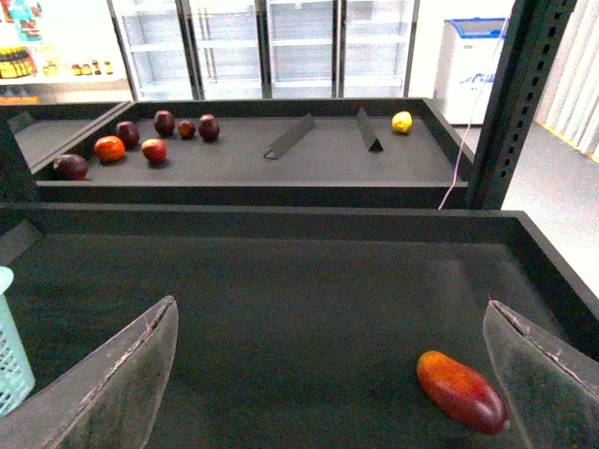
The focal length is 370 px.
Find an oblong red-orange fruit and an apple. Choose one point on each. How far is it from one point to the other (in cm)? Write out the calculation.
Oblong red-orange fruit: at (460, 389), depth ≈ 46.6 cm
Apple: at (153, 149), depth ≈ 115.4 cm
Difference across the image ≈ 79.6 cm
Depth difference = 115.4 - 46.6 = 68.8 cm
Total distance = √(difference across the image² + depth difference²) = √(79.6² + 68.8²) = 105.2 cm
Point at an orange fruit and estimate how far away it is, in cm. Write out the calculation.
Pixel: (109, 147)
Edge pixels: (94, 149), (125, 149)
Apparent size = 125 - 94 = 31 px
Real size ≈ 9.5 cm
Distance = focal length × real size / apparent size = 370 × 9.5 / 31 = 113.4 cm
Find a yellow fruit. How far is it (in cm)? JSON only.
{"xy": [402, 121], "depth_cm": 127.6}
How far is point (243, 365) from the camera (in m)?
0.560
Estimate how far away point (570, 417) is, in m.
0.072
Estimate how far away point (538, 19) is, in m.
0.580
